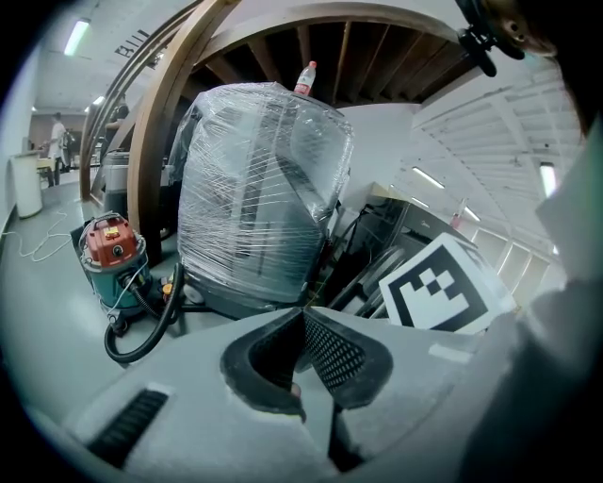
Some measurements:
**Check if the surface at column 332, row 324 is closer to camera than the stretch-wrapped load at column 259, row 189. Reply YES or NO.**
YES.

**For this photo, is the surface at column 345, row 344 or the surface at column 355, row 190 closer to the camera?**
The surface at column 345, row 344.

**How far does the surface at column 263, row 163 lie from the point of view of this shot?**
0.42m.

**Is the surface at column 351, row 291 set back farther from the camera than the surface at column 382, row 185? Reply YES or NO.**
NO.

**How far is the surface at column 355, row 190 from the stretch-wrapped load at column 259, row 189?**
1.63m.

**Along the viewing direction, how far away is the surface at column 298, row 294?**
0.64m.

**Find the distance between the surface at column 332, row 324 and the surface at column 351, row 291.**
0.17m.

